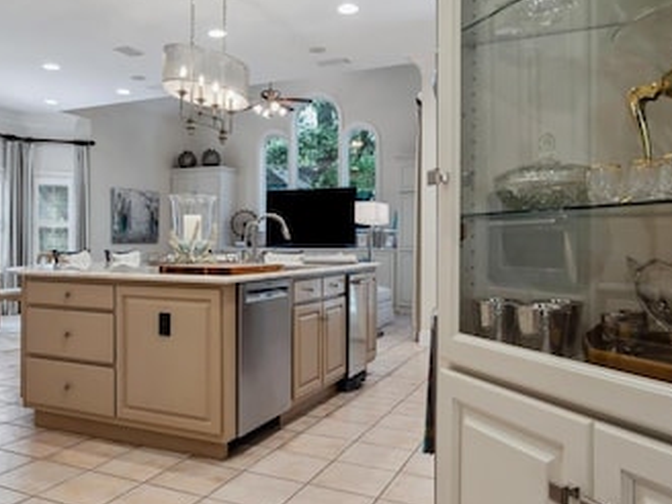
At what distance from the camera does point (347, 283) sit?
4265 millimetres

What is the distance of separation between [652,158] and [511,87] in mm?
347

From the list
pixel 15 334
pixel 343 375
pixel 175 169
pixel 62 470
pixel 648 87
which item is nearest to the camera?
pixel 648 87

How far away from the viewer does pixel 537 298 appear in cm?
137

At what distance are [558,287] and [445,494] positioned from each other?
0.49m

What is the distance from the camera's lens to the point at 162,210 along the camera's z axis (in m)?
10.4

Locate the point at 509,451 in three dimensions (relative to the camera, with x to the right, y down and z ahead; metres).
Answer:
(0.31, 0.36, 1.17)

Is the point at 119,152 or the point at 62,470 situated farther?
the point at 119,152

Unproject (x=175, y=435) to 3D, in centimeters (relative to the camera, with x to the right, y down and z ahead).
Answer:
(-78, 88, 298)

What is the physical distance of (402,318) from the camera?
8813 mm

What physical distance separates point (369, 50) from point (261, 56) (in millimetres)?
1123

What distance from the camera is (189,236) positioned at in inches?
134

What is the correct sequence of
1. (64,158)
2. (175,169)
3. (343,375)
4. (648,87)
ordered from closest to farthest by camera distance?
(648,87) < (343,375) < (64,158) < (175,169)

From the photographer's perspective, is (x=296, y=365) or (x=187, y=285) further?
(x=296, y=365)

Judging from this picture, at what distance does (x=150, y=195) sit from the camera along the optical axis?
396 inches

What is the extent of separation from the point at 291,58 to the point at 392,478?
4.75m

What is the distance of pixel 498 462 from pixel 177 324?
6.61ft

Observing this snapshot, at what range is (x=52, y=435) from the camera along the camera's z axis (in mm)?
3167

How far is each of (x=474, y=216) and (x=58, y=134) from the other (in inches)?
356

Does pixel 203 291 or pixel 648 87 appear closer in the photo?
pixel 648 87

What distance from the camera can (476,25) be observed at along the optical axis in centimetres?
134

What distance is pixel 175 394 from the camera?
9.59 feet

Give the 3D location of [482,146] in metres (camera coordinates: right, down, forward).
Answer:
(0.31, -0.23, 1.37)
